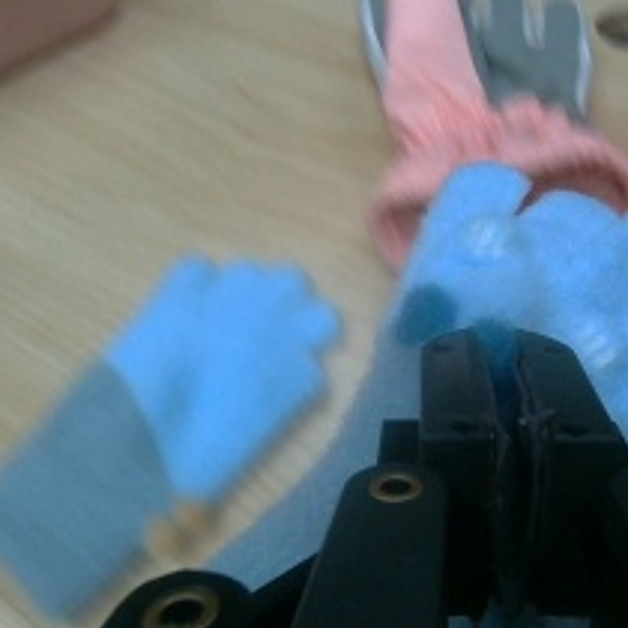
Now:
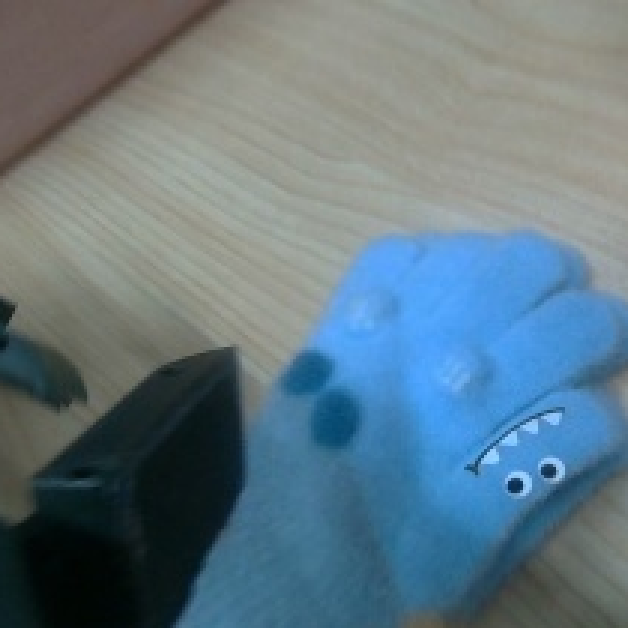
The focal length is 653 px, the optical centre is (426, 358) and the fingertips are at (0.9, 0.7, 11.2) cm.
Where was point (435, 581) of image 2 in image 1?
[195, 479]
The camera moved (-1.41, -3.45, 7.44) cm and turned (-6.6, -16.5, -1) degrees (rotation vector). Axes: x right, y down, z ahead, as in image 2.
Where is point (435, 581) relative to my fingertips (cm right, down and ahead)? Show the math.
Same point in image 1: (195, 479)
Lens distortion: small
Corrected for the turn = (195, 479) rotated by (6.6, 16.5, 1) degrees = (393, 395)
Parallax in y = 395 − 581 = -186 px
Pixels from centre = 395 − 358 = 37 px
Depth = (focal length × move down − pixels from centre × move ahead) / parallax = (653 × (-3.45) − 37 × 7.44) / (-186) = (-2252.85 − 275.28) / (-186) = -2528.13 / (-186) = 13.6 cm
Right of the camera = (x − centre x) × depth / focal length = (435 − 426) × 13.6 / 653 = 0.2 cm
Down from the camera = (y − centre y) × depth / focal length = (581 − 358) × 13.6 / 653 = 4.6 cm
Offset = (right, down, depth) − fingertips = (0.2, 4.6, 13.6) − (0.9, 0.7, 11.2) = (-0.7, 3.9, 2.4) cm
Between the fingers? no
